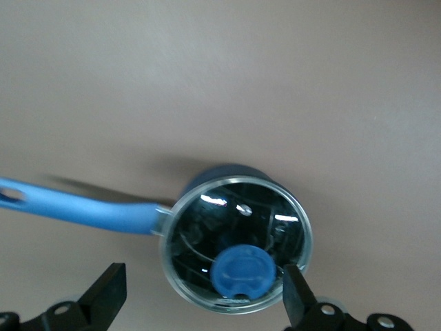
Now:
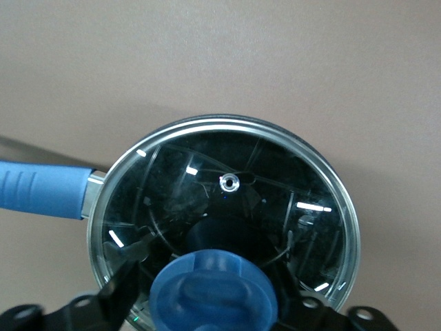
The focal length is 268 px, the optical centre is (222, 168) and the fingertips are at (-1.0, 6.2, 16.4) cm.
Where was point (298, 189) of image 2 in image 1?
[276, 207]
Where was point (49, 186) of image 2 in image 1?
[137, 216]
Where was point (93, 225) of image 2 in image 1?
[167, 239]
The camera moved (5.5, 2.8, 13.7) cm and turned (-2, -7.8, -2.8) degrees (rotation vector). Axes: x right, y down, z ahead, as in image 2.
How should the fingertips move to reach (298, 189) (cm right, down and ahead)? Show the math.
In image 1: (276, 207)
Lens distortion: small, but the point shifts too little to triangulate reliably
Estimated depth ≈ 16.2 cm
Right of the camera = (x - centre x) * depth / focal length = (298 - 222) * 16.2 / 268 = 4.6 cm
Down from the camera = (y - centre y) * depth / focal length = (189 - 168) * 16.2 / 268 = 1.3 cm
From the fingertips = (right, down, depth) - fingertips = (4.6, 1.3, 16.2) - (-1.0, 6.2, 16.4) = (5.6, -4.9, -0.2) cm
Between the fingers? no
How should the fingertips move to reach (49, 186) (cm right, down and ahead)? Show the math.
In image 1: (137, 216)
Lens distortion: small
With the camera's turn undone = (137, 216) rotated by (2, 7.8, 2.8) degrees = (174, 202)
Disparity in x = 174 - 49 = 125 px
Pixels from centre = 174 - 222 = -48 px
Depth = (focal length * move right - pixels from centre * move ahead) / disparity = (268 * 5.5 - (-48) * 13.7) / 125 = (1474 - (-657.6)) / 125 = 2131.6 / 125 = 17.1 cm
Right of the camera = (x - centre x) * depth / focal length = (49 - 222) * 17.1 / 268 = -11.0 cm
Down from the camera = (y - centre y) * depth / focal length = (186 - 168) * 17.1 / 268 = 1.1 cm
From the fingertips = (right, down, depth) - fingertips = (-11.0, 1.1, 17.1) - (-1.0, 6.2, 16.4) = (-10.0, -5.1, 0.7) cm
Between the fingers? no
